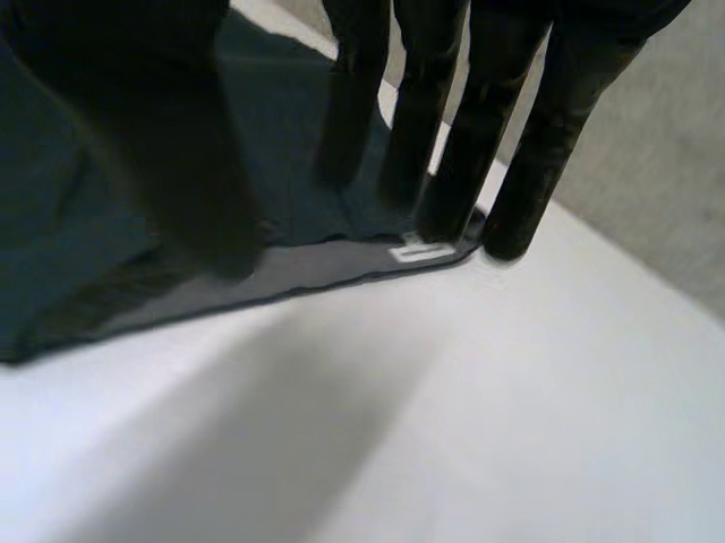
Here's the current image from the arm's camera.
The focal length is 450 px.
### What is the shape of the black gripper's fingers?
Long and slender with rounded tips

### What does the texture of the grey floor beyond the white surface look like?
It looks speckled and slightly mottled, like carpet.

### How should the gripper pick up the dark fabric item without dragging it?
Pinch a fold gently and lift straight up

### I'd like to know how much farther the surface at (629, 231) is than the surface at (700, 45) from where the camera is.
Roughly 0.111 m

